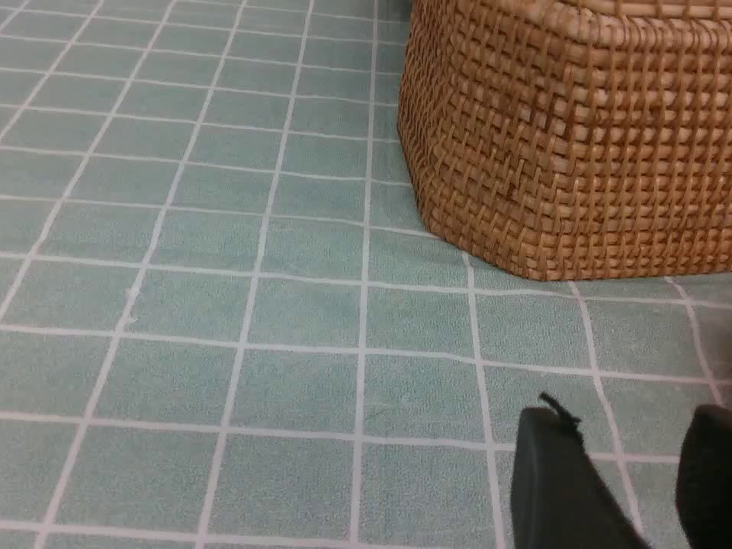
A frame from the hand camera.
depth of the spot at pixel 223,150
I need it in mm.
About 343 mm

depth of the basket at 621,137
I need it in mm.
About 249 mm

depth of the spot at pixel 228,223
I need it in mm.
About 298 mm

depth of the spot at pixel 25,28
I need it in mm.
About 426 mm

